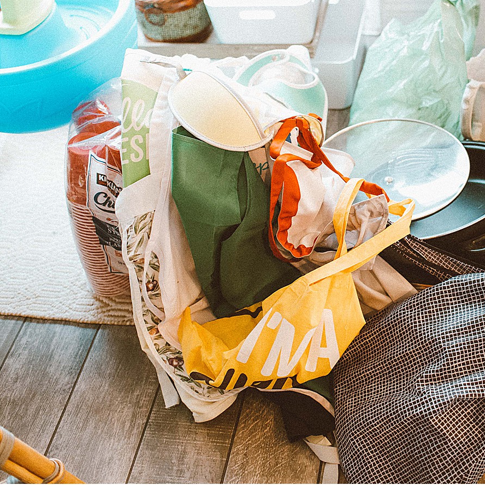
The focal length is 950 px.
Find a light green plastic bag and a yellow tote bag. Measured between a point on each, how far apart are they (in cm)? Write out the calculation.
Light green plastic bag: at (419, 66), depth ~ 190.0 cm
Yellow tote bag: at (291, 318), depth ~ 140.9 cm
Difference in the image plane ~ 49.4 cm
Depth difference = 190.0 - 140.9 = 49.1 cm
Distance = sqrt(difference in the image plane**2 + depth difference**2) = sqrt(49.4**2 + 49.1**2) = 69.7 cm
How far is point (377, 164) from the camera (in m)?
1.721
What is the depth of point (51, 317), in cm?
170.9
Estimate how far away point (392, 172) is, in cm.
169.4
